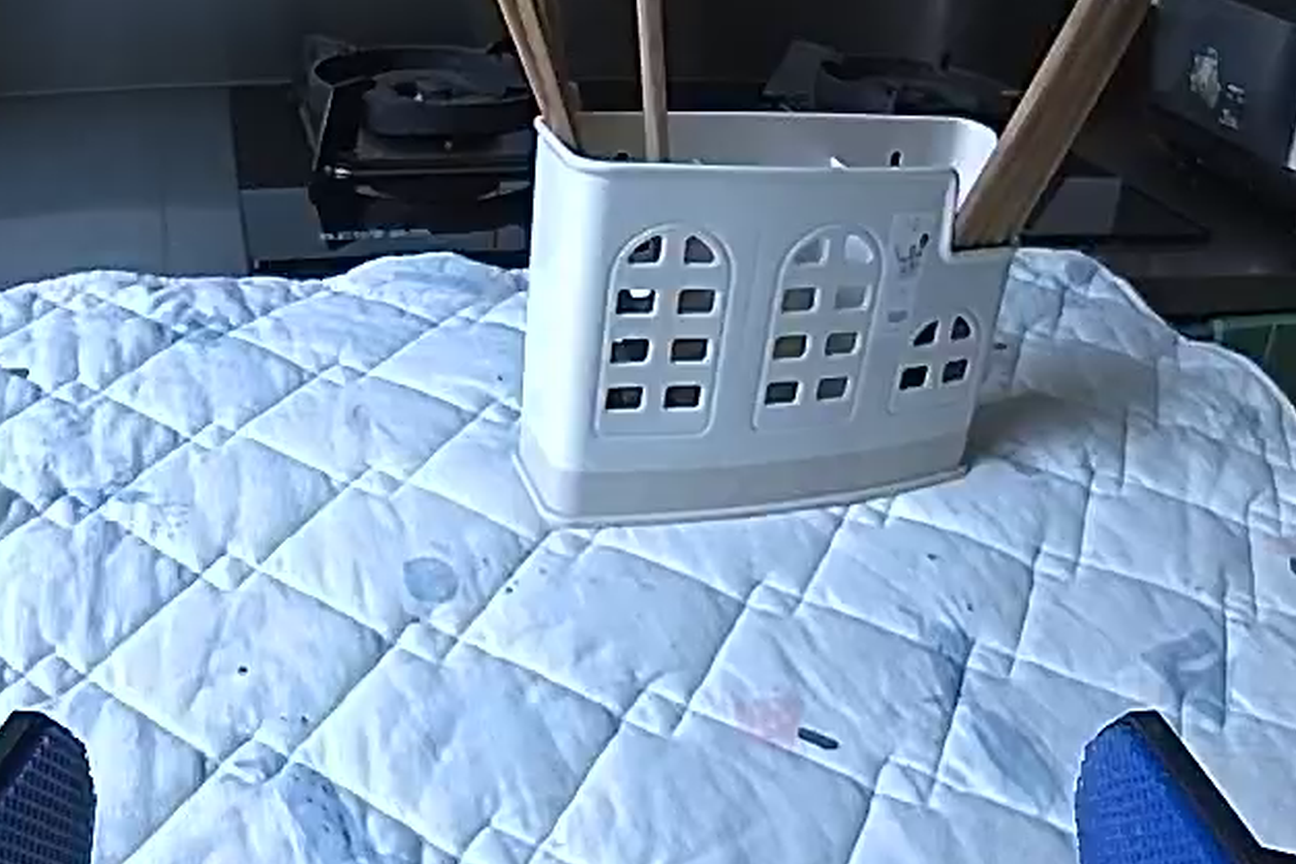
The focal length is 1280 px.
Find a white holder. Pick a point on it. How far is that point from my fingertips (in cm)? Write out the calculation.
Where the fingertips would meet: pixel (580, 702), depth ≈ 13.1 cm
White holder: pixel (757, 325), depth ≈ 46.4 cm
Ahead = object depth - fingertip depth = 46.4 - 13.1 = 33.3 cm
Right of the fingertips ≈ 6.4 cm
Down from the fingertips ≈ -5.1 cm
Total distance = √(ahead² + right² + down²) = √(33.3² + 6.4² + (-5.1)²) = 34.3 cm
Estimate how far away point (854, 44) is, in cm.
128.6
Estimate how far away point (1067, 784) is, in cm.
36.7
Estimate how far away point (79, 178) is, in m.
0.866
